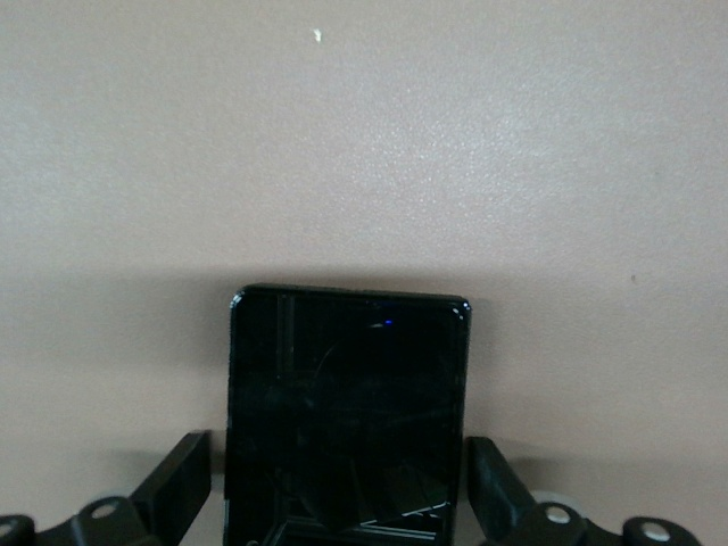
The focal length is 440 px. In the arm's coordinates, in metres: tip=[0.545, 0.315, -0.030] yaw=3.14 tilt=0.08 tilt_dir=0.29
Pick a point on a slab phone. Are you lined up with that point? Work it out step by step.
Slab phone: at (347, 415)
Where the gripper would land: (339, 444)
Offset right in the image ≈ 0.007 m
Offset up in the image ≈ 0.026 m
Image right, in the arm's axes = (cos(yaw), sin(yaw)) = (cos(3.14), sin(3.14)) = (-1.000, 0.002)
Image up, in the arm's axes = (-sin(yaw), cos(yaw)) = (-0.002, -1.000)
Move = offset right · image right + offset up · image up = 0.007 · (-1.000, 0.002) + 0.026 · (-0.002, -1.000) = (-0.007, -0.026) m
New position = tip + move = (0.545, 0.315) + (-0.007, -0.026) = (0.538, 0.289) m
Length of the move = √((-0.007)² + (-0.026)²) = 0.027 m
Lined up (within 0.02 m)? 0.027 ≥ 0.02, so no
